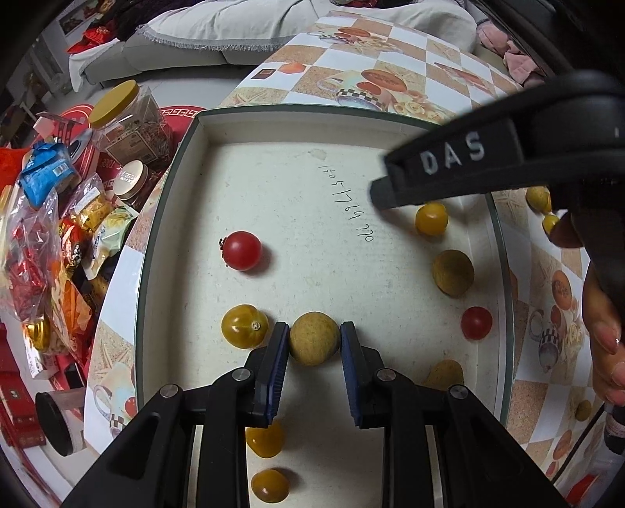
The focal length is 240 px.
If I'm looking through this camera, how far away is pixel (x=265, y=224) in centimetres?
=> Estimated at 14.6 cm.
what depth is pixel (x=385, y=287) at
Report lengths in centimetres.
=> I'd say 13.9 cm.
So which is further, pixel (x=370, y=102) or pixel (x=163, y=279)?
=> Probably pixel (x=370, y=102).
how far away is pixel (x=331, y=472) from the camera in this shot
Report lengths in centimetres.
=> Looks like 10.8 cm.
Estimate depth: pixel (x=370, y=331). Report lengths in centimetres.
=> 13.2 cm.
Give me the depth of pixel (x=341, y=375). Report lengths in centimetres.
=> Estimated at 12.4 cm.
